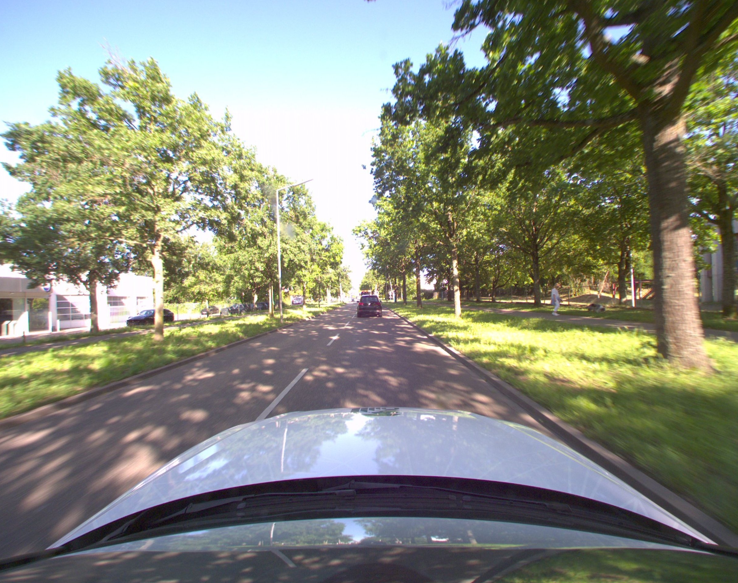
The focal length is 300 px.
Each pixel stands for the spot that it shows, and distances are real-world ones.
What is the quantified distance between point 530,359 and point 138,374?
8159mm

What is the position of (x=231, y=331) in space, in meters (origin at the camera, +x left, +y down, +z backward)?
(6.27, 1.80, -13.59)

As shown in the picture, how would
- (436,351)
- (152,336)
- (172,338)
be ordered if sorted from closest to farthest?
(436,351) < (172,338) < (152,336)

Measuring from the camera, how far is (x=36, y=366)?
709cm

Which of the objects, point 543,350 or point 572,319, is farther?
point 572,319

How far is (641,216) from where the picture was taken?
1758 centimetres

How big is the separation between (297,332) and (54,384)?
8.82m

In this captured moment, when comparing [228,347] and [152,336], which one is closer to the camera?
[228,347]

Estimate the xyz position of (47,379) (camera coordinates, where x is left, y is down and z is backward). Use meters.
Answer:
(6.48, 1.75, -6.00)

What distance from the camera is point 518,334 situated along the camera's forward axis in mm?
9909

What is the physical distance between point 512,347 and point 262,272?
19680 millimetres

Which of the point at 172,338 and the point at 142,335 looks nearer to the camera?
the point at 172,338

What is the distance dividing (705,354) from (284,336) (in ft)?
40.1

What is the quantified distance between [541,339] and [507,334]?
154 centimetres

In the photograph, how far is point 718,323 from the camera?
8792 mm

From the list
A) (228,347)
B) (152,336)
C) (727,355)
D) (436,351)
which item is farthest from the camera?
(152,336)

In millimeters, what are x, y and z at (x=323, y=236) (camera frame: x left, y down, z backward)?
(4971, -5950, -32394)

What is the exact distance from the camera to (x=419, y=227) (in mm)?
15258

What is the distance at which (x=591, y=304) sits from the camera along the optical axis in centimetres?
1559

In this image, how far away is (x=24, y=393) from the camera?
5.10m

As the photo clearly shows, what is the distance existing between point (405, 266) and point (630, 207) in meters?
27.3

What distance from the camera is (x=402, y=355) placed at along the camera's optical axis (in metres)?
7.64

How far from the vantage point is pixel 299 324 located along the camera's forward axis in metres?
18.8
